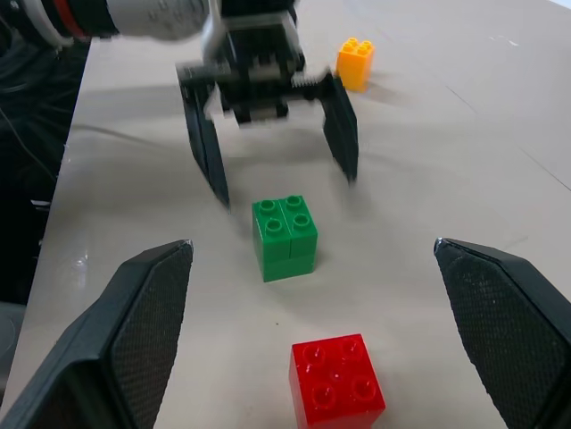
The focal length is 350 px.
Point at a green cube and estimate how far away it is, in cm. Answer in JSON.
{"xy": [284, 228], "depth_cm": 19.6}
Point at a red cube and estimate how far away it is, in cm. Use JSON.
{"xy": [335, 389], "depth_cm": 13.4}
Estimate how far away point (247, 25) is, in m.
0.207
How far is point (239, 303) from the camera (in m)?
0.200
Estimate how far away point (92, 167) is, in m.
0.277
